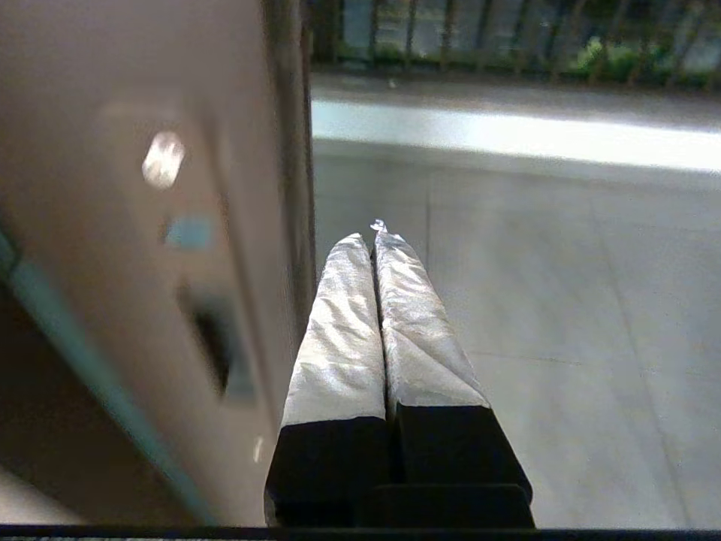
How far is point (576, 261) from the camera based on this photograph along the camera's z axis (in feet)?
5.085

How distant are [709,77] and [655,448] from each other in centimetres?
125.2

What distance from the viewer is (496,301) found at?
1.458 m

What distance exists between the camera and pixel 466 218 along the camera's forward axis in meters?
1.650

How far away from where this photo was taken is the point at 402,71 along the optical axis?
1813mm

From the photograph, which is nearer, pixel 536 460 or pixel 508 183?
pixel 536 460

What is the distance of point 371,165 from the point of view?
1.802 m

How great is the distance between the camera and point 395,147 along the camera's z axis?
6.075 ft

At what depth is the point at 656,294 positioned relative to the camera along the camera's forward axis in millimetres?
1475

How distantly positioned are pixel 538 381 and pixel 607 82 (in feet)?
3.650

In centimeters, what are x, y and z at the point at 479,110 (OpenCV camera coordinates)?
(40.1, -54.4, 169.6)

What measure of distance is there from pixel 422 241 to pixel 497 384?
0.505 m

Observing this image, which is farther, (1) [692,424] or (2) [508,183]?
(2) [508,183]

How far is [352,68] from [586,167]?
91.9 cm

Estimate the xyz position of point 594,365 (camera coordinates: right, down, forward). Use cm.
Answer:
(62.2, 25.4, 134.2)

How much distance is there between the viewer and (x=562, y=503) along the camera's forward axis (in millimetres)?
1139

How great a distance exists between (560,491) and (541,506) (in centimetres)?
6.1

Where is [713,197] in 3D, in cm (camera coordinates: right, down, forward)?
(117.3, -24.4, 170.8)

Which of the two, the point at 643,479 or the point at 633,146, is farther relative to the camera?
the point at 633,146

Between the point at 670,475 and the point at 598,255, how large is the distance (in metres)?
0.650

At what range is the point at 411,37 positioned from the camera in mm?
1730
